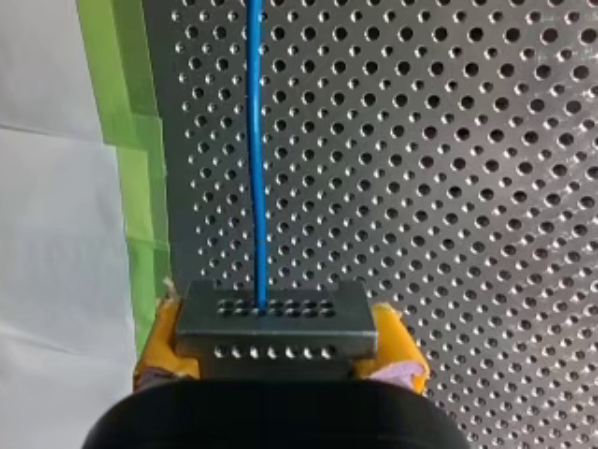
In camera coordinates, pixel [511, 341] has a depth of 0.430 meters.
Comparing pixel [593, 36] with pixel [8, 236], the object at greater depth is pixel [8, 236].
Seen from the camera, pixel [520, 332] lies at a depth of 0.425 meters.
